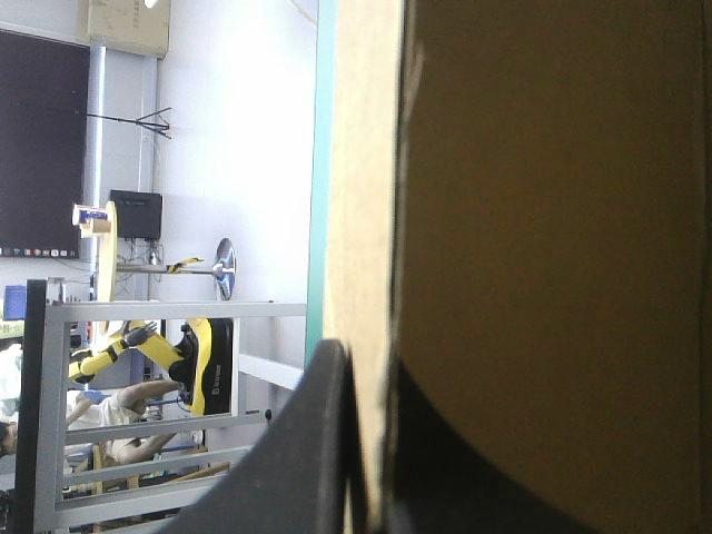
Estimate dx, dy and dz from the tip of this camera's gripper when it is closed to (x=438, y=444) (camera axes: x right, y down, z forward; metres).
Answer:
(0.011, -0.003, -0.043)

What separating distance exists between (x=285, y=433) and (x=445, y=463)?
24mm

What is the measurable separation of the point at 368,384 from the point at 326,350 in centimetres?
2.2

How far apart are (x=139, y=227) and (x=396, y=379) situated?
4.775m

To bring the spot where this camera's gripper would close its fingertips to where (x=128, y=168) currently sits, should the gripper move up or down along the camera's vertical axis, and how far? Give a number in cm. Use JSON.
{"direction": "up", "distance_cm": 65.7}

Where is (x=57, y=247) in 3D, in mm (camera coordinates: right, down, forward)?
(-2463, 67, 4651)

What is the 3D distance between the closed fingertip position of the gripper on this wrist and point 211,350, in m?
2.842

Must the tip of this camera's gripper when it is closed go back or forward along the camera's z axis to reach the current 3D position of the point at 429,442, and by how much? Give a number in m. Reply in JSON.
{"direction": "back", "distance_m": 0.042}

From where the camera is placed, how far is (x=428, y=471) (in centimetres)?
7.0

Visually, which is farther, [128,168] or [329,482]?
[128,168]

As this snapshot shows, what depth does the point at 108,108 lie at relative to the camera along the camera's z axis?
4.774 meters

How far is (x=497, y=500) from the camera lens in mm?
63

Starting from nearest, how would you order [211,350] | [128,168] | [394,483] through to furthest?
[394,483] → [211,350] → [128,168]

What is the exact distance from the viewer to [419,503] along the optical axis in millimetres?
63

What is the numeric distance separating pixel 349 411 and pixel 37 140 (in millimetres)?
5200

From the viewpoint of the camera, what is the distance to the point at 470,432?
9.4 cm

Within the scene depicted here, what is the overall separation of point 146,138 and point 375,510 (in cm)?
526.0

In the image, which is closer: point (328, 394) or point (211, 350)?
point (328, 394)

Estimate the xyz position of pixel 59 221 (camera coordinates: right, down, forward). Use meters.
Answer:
(-2.445, -0.148, 4.652)

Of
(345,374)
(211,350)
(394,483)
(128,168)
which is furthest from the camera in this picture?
(128,168)

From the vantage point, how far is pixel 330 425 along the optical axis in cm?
8.3

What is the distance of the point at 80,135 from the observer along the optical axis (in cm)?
469.7

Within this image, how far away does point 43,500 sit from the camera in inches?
49.10

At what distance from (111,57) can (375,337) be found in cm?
535.9

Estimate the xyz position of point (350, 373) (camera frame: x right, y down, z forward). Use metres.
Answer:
(0.000, 0.025, 0.101)

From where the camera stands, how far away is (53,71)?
15.043ft

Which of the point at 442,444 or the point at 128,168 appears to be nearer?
the point at 442,444
